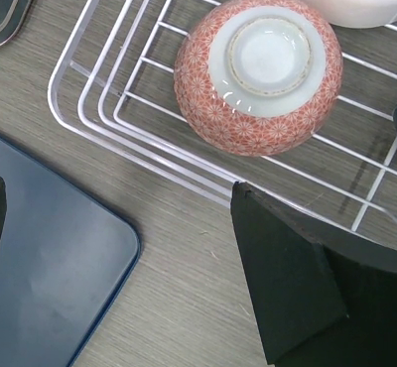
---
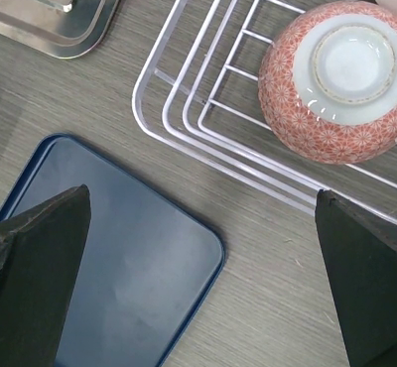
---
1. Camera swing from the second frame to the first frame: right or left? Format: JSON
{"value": "right"}
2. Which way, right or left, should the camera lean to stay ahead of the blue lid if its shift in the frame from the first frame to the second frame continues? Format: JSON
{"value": "right"}
